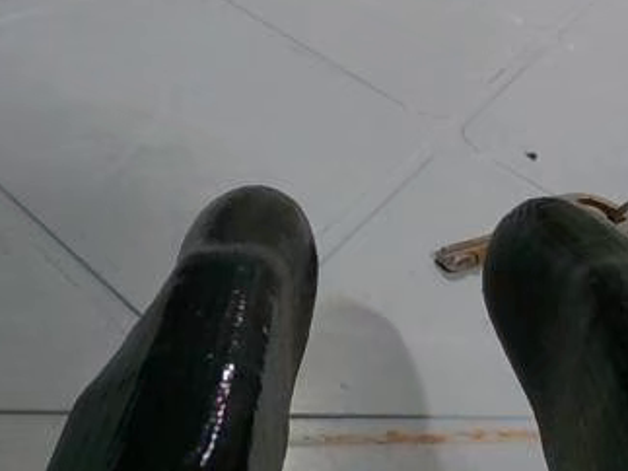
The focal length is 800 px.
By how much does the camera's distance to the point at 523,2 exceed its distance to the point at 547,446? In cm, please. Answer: 24.1
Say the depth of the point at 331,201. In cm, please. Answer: 17.8
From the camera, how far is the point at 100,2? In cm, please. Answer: 24.0
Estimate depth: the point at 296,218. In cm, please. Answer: 9.6
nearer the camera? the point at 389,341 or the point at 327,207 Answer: point at 389,341
